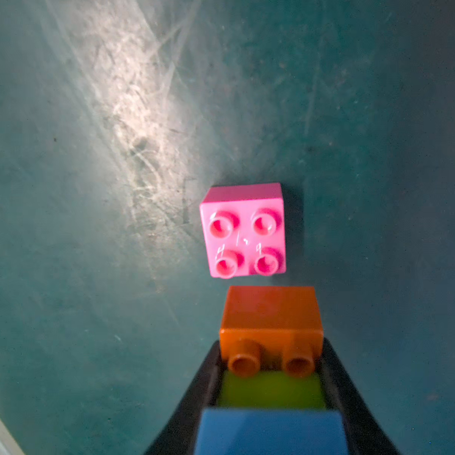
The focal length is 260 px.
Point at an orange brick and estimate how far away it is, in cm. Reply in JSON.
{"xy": [270, 314], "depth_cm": 8.1}
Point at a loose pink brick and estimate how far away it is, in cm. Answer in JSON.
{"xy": [243, 231], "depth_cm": 9.9}
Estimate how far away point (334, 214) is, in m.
0.118
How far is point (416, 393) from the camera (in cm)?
16.5
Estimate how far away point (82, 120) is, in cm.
10.2
